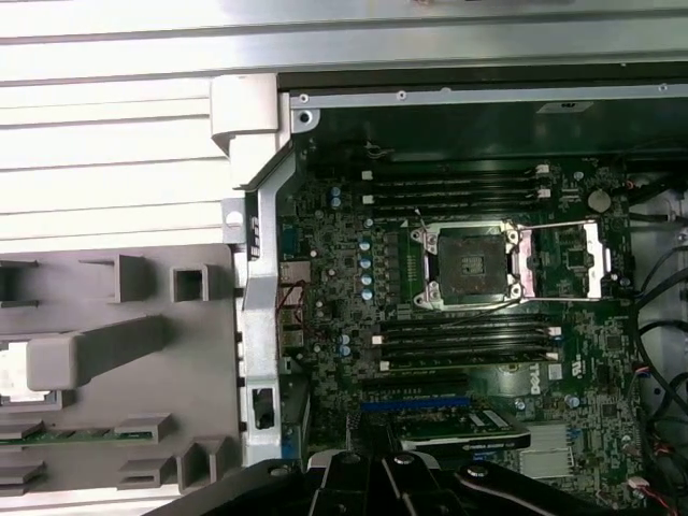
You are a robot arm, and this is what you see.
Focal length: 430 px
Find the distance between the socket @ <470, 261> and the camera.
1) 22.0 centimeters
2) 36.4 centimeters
2
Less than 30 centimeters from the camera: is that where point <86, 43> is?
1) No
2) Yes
1
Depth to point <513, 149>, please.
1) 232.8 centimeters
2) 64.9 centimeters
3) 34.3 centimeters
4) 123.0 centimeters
3
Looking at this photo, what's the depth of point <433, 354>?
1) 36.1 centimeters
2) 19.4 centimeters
1
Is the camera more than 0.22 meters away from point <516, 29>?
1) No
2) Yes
2
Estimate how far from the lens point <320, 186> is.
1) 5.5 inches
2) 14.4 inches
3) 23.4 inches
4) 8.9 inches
2
